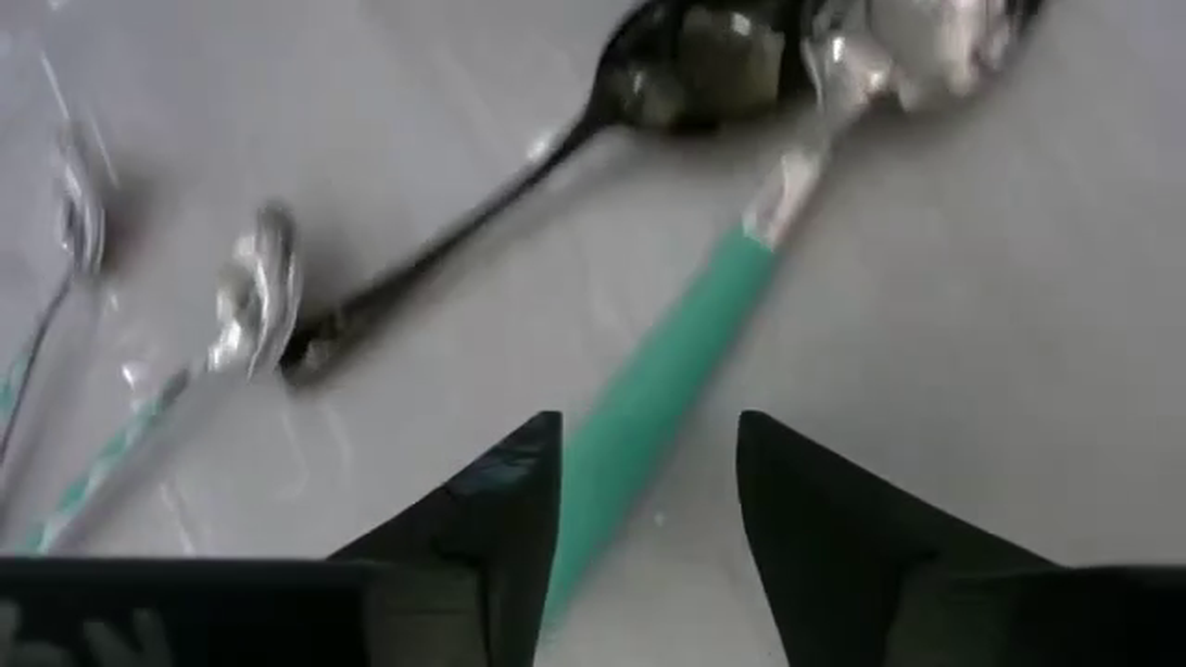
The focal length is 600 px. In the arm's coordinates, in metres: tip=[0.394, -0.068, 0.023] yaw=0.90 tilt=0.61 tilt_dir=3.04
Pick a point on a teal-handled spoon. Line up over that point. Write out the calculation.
Teal-handled spoon: at (653, 402)
Going straight down, the gripper lands at: (682, 440)
Offset right in the picture ≈ -0.005 m
Offset up in the picture ≈ 0.008 m
Picture right, in the arm's axes = (cos(yaw), sin(yaw)) = (cos(0.90), sin(0.90)) = (0.622, 0.783)
Picture up, in the arm's axes = (-sin(yaw), cos(yaw)) = (-0.783, 0.622)
Move = offset right * picture right + offset up * picture up = -0.005 * (0.622, 0.783) + 0.008 * (-0.783, 0.622) = (-0.009, 0.001) m
New position = tip + move = (0.394, -0.068) + (-0.009, 0.001) = (0.385, -0.067) m
Length of the move = sqrt((-0.009)^2 + 0.001^2) = 0.009 m
Lined up before the move (within 0.02 m)? 0.009 < 0.02, so yes
